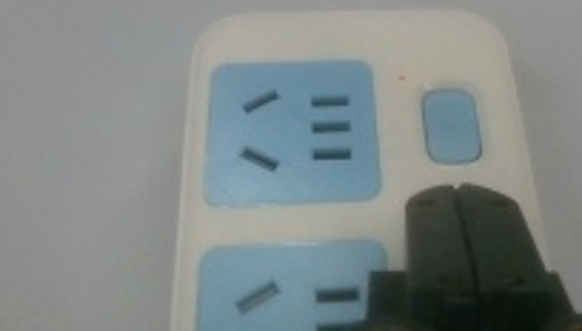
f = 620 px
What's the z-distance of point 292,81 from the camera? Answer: 136 millimetres
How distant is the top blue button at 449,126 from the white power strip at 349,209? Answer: 28 millimetres
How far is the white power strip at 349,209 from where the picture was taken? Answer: 120 millimetres
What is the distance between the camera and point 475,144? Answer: 125 millimetres
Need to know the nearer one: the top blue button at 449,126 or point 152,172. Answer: the top blue button at 449,126
